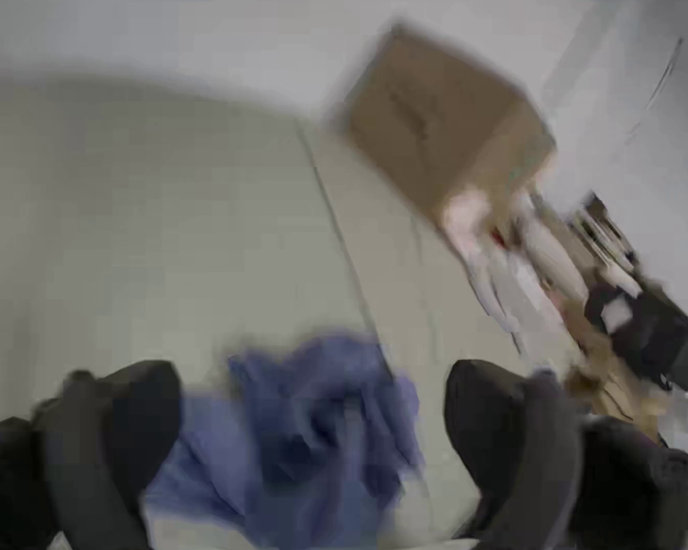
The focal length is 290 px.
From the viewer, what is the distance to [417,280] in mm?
687

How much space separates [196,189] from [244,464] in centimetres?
46.9

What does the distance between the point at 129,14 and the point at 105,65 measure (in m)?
0.171

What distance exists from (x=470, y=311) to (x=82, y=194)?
872 mm

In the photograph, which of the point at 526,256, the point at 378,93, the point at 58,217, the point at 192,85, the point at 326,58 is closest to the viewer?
the point at 58,217

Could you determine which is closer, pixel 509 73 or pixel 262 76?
pixel 262 76

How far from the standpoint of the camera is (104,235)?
0.326m

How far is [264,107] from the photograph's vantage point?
0.896 meters

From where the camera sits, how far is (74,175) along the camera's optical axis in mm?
340

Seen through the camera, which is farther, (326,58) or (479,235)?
(479,235)

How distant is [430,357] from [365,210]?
1.429 ft

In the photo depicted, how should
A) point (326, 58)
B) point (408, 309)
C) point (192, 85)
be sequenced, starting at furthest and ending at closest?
point (326, 58) > point (192, 85) > point (408, 309)

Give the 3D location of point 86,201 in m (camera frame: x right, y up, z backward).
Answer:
(-0.408, 0.104, -0.334)

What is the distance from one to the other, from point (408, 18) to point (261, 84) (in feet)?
2.110

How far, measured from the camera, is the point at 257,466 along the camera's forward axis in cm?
26.5

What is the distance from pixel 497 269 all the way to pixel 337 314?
0.669 metres

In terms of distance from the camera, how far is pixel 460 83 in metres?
0.741

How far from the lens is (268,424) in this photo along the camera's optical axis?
28.9cm

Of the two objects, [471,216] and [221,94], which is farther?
[471,216]

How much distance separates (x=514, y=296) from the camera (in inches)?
32.50

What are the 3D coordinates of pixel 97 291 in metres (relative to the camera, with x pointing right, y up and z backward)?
(-0.303, -0.032, -0.280)

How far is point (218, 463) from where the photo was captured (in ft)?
0.795

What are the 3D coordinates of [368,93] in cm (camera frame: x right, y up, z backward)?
(11.4, 72.5, -102.8)
